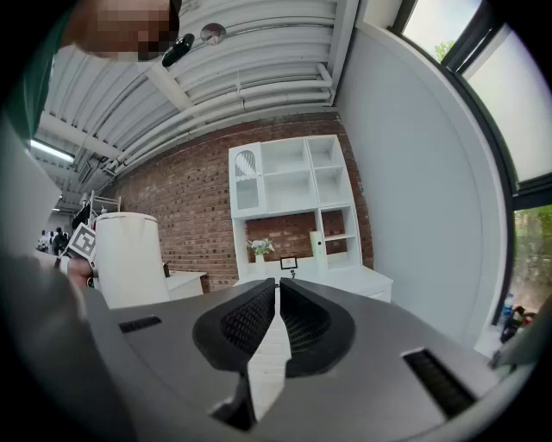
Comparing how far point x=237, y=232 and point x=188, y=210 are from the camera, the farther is point x=188, y=210.
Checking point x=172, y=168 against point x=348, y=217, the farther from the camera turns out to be point x=172, y=168.
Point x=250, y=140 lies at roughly 150 centimeters from the camera.
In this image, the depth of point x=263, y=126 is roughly 151 centimeters.
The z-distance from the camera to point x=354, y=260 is 101 centimeters.
